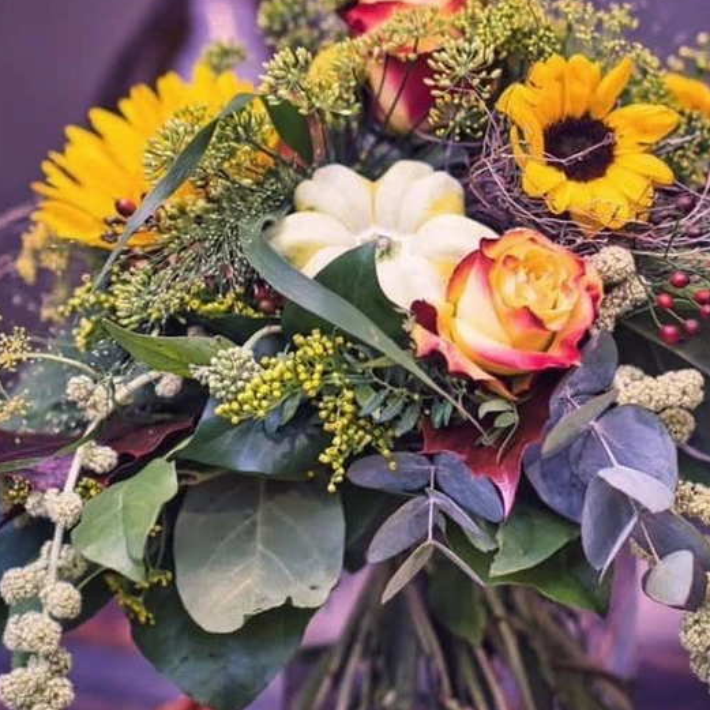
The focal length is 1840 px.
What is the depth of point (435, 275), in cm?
80.0
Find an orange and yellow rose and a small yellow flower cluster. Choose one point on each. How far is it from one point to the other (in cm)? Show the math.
Orange and yellow rose: pixel (511, 311), depth ≈ 75.9 cm
Small yellow flower cluster: pixel (296, 384), depth ≈ 78.1 cm
Offset in the image plane ≈ 9.5 cm
Depth offset = 78.1 − 75.9 = 2.2 cm
Distance = √(offset in the image plane² + depth offset²) = √(9.5² + 2.2²) = 9.8 cm
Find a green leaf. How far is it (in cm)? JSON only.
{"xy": [325, 303], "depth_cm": 73.9}
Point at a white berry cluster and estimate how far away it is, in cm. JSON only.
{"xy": [38, 673], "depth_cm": 74.0}
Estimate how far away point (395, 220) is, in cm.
84.7
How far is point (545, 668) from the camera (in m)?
0.97
